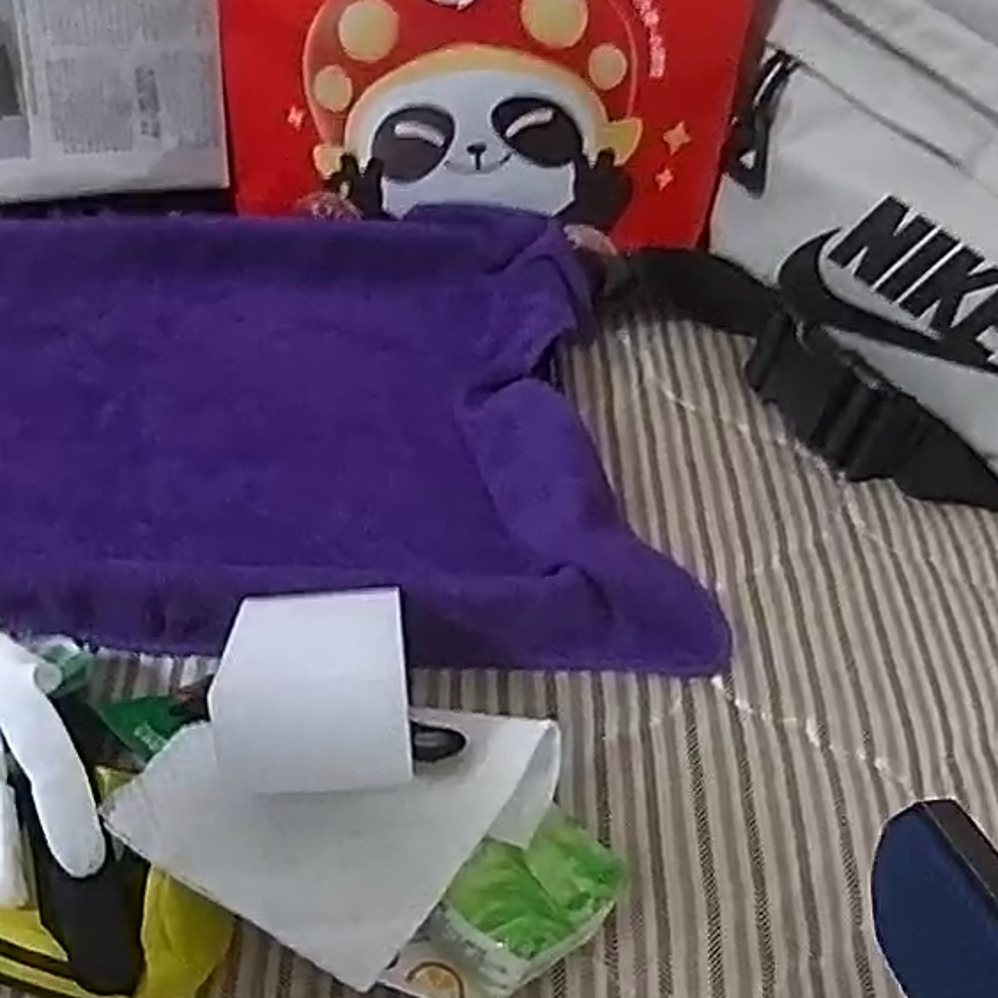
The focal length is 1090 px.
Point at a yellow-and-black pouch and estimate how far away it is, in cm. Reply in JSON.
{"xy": [87, 921], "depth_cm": 27.3}
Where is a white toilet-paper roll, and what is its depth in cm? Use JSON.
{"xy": [312, 690], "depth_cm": 28.0}
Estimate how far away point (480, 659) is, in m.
0.361
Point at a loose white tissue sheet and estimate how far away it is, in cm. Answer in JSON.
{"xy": [338, 862], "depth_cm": 27.0}
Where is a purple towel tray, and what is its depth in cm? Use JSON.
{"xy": [140, 418], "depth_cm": 44.3}
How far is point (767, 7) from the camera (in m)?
0.423
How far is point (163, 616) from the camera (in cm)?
35.7
